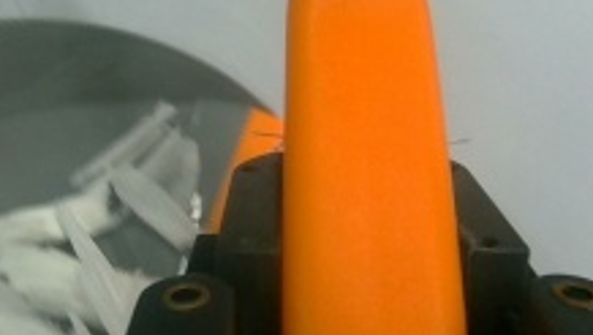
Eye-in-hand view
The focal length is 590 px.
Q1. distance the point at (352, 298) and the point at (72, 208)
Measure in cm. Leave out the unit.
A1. 16.4

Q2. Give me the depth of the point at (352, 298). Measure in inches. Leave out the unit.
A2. 2.9

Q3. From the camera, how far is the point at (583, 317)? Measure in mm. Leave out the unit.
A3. 67

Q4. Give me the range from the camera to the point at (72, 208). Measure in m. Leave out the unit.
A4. 0.212

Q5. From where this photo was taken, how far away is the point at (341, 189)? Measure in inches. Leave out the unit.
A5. 3.1

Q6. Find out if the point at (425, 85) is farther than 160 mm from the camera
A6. no

